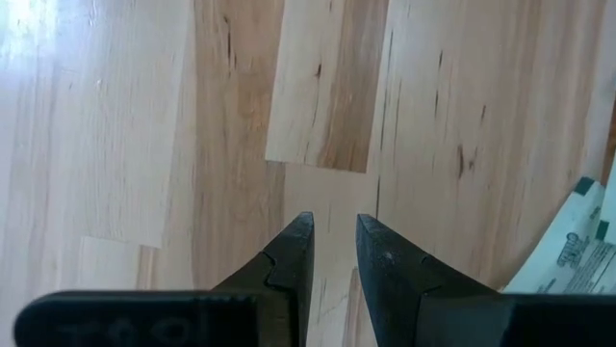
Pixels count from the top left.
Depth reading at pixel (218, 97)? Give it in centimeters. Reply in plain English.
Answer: Estimated at 13.8 cm.
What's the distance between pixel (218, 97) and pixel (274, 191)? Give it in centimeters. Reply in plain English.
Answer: Somewhere around 4.9 cm.
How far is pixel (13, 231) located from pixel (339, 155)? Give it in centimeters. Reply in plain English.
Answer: roughly 16.7 cm
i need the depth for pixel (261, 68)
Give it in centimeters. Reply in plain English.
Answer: Depth: 13.5 cm.
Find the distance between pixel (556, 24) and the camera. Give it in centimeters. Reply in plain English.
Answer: Its depth is about 11.8 cm.
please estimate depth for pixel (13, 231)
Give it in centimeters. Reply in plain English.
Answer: The camera is 15.5 cm from pixel (13, 231).
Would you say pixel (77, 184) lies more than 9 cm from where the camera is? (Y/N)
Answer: Y.
